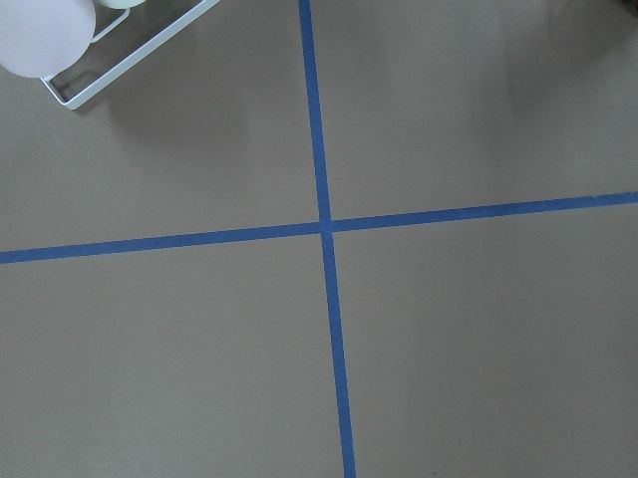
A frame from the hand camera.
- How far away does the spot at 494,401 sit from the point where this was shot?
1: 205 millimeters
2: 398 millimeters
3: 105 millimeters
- 2
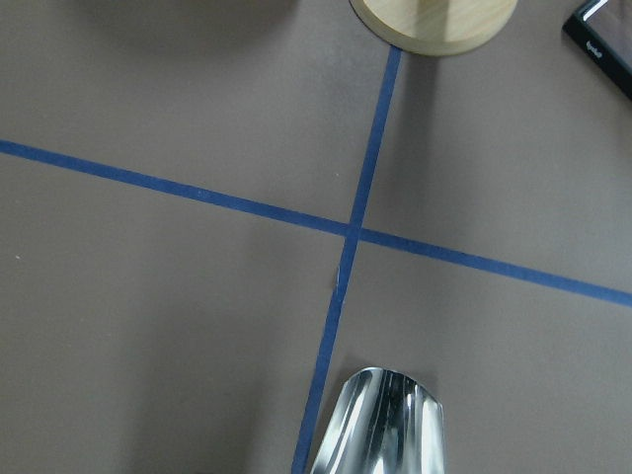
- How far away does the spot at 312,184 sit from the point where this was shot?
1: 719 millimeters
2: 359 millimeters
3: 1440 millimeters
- 2
